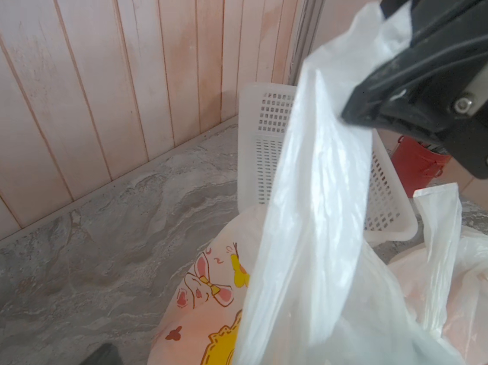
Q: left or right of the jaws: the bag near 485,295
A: right
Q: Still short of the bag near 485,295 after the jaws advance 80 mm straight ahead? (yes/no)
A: Yes.
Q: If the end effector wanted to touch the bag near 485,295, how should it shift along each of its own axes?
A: 261 mm right; 173 mm down; 191 mm forward.
